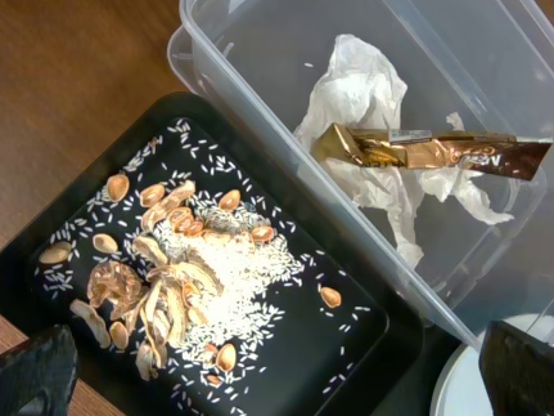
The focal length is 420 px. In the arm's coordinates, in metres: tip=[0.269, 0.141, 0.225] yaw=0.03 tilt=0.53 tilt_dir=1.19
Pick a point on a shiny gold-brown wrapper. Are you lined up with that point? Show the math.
Shiny gold-brown wrapper: pixel (489, 152)
Going straight down, the gripper lands at: (211, 248)
Error right in the image ≈ 0.190 m
Error up in the image ≈ 0.073 m
Image right, in the arm's axes = (cos(yaw), sin(yaw)) = (cos(0.03), sin(0.03)) = (1.000, 0.030)
Image up, in the arm's axes = (-sin(yaw), cos(yaw)) = (-0.030, 1.000)
Move = error right × image right + error up × image up = 0.190 × (1.000, 0.030) + 0.073 × (-0.030, 1.000) = (0.188, 0.079) m
New position = tip + move = (0.269, 0.141) + (0.188, 0.079) = (0.457, 0.220) m
Length of the move = √(0.188² + 0.079²) = 0.204 m
Lined up (within 0.02 m)? 0.204 ≥ 0.02, so no
